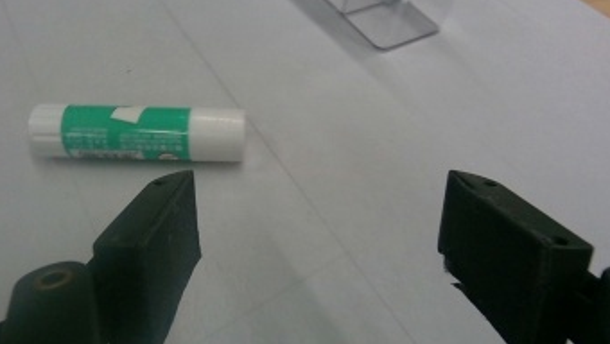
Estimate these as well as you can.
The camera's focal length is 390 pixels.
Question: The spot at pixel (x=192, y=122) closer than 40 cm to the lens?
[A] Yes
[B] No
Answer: A

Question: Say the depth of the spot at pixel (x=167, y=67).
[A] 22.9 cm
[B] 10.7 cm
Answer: A

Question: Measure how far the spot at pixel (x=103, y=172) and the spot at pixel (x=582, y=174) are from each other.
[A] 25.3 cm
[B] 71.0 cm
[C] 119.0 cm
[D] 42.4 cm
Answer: A

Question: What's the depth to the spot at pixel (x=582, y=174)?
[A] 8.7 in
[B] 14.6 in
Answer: A

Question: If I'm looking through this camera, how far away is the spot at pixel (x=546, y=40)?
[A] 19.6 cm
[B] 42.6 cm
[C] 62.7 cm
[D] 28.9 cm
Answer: D

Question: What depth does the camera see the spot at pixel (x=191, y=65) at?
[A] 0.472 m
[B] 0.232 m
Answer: B

